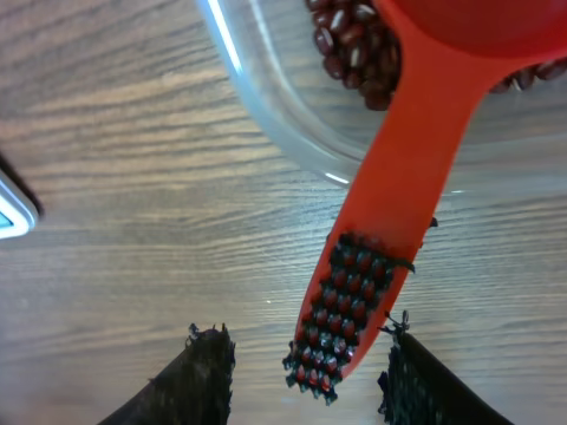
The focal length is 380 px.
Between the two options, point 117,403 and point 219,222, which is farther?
point 117,403

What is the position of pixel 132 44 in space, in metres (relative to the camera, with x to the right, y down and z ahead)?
(-0.062, -0.070, 0.163)

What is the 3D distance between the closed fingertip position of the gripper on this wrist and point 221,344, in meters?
0.024

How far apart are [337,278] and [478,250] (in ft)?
0.420

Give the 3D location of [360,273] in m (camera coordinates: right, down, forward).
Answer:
(0.017, 0.014, 0.085)

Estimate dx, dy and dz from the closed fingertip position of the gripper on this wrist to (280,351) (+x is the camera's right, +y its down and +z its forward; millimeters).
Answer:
(-9, 63, 176)

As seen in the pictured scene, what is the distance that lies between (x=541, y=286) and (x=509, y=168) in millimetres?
75

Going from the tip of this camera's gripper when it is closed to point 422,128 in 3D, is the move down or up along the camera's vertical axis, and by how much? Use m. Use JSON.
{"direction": "up", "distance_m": 0.052}

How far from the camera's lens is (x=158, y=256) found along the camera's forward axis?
0.784 feet

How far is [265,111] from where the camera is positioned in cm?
16.6

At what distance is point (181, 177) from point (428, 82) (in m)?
0.147

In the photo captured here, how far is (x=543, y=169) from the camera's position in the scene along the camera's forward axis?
151 mm

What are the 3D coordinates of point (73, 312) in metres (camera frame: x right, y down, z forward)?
(-0.155, 0.074, 0.298)

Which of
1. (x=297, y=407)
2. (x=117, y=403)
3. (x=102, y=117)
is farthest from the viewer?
(x=117, y=403)

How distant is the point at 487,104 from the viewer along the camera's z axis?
14.2cm

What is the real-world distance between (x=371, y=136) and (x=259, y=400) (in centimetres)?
25.3

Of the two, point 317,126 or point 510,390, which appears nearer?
point 317,126

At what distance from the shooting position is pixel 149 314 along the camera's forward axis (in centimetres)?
27.9

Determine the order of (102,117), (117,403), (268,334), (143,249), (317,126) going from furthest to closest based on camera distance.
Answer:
(117,403) > (268,334) > (143,249) > (102,117) > (317,126)

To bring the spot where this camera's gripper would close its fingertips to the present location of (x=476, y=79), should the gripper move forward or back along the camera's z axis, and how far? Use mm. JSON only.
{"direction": "back", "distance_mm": 20}

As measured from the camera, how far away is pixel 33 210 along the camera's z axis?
0.230m

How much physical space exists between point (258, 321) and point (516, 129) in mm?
189

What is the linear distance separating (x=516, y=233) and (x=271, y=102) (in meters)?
0.129

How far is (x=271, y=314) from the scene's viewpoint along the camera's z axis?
0.248m

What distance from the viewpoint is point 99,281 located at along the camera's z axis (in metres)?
0.268

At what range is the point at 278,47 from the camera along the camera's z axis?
5.87 inches

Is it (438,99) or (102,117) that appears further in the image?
(102,117)
